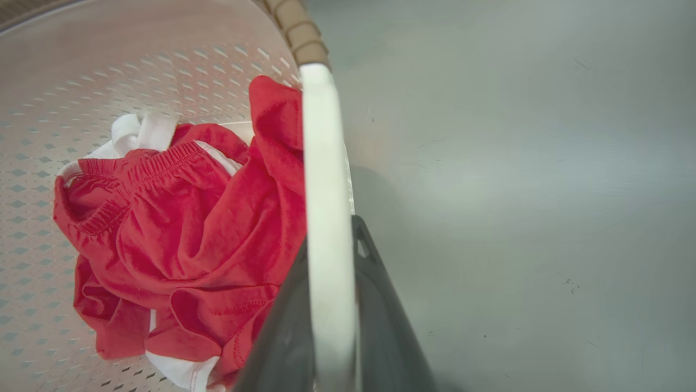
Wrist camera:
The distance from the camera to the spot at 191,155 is 0.178 m.
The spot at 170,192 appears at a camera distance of 0.179 m.
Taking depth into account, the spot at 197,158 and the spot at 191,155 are 0.004 m apart.
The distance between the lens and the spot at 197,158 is 0.178 m.
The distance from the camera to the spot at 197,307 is 0.177 m.
